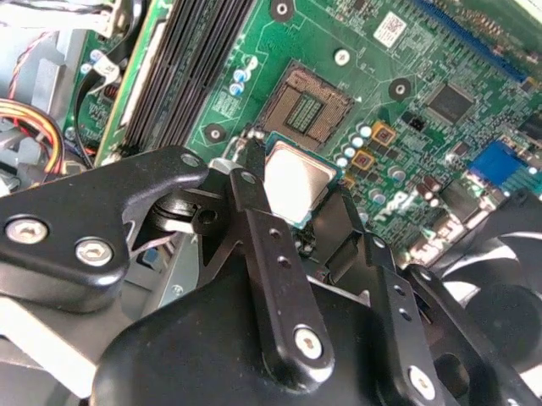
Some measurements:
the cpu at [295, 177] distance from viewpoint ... 6 inches
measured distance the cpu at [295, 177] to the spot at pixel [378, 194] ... 3 inches
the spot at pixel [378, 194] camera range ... 8 inches
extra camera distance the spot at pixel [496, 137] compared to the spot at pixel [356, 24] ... 1 inch
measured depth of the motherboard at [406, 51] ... 7 inches
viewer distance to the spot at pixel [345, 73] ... 7 inches
